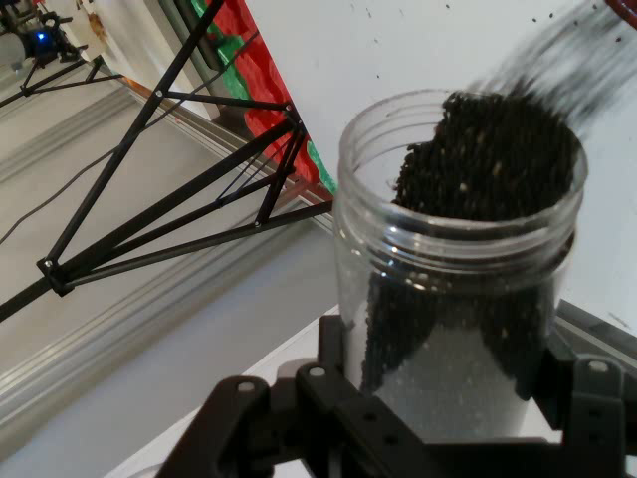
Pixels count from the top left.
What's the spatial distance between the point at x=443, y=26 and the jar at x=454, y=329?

34.5 cm.

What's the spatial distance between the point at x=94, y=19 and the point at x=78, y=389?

138.7 cm.

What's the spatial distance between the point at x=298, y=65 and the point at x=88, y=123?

207.2 cm.

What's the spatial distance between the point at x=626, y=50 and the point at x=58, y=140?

251.7 cm.

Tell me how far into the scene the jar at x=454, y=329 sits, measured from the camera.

13.9 cm.

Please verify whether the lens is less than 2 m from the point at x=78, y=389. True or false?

True.

